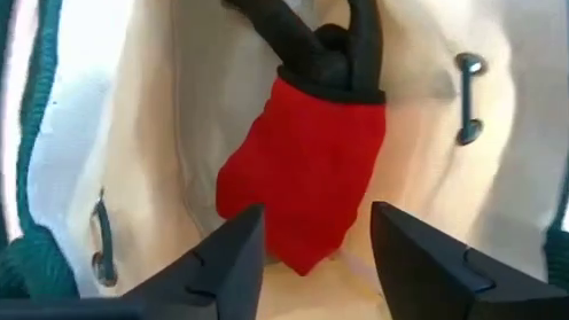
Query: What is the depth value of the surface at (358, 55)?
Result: That's 6.1 in.
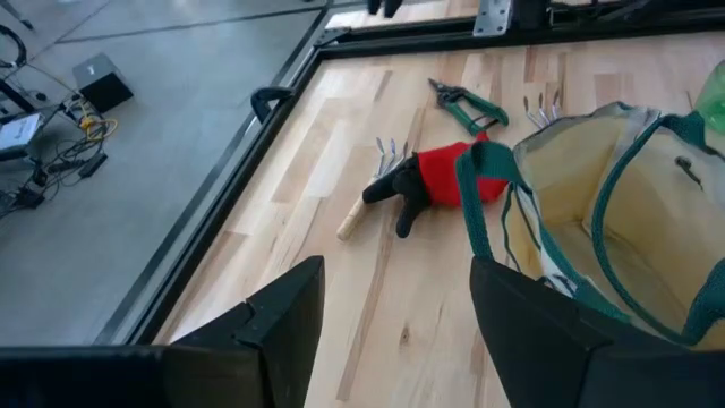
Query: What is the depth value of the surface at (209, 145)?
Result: That's 85.5 in.
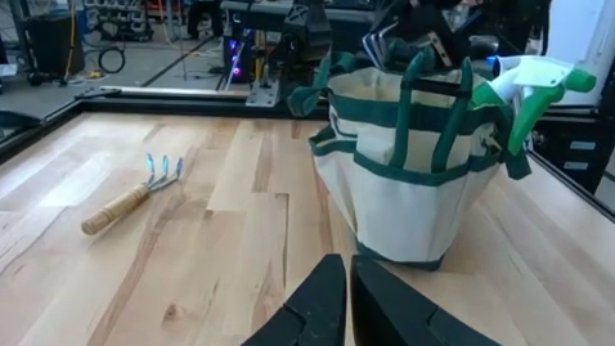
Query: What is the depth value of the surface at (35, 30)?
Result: That's 119.9 in.
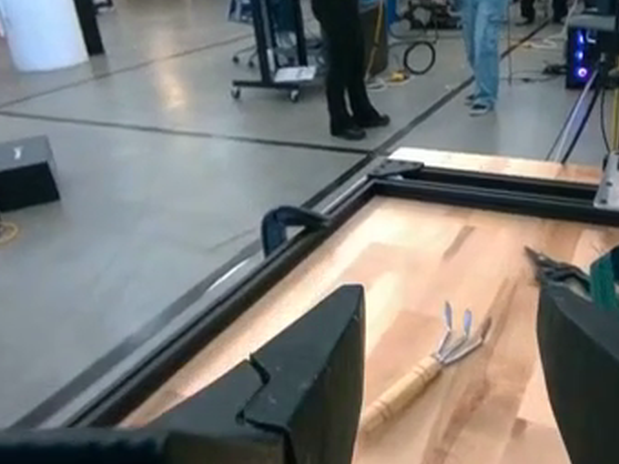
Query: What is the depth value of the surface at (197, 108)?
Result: That's 178.2 in.
